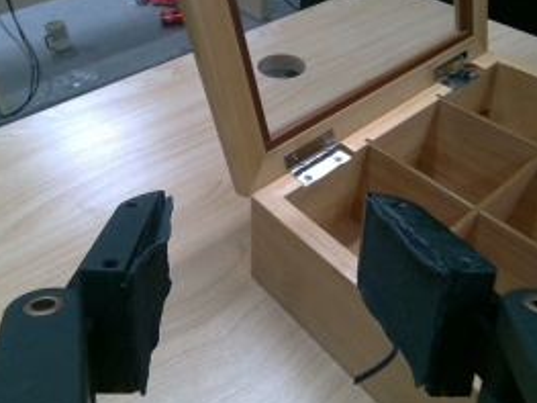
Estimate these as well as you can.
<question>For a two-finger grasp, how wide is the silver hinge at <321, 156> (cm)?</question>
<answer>~1.8 centimetres</answer>
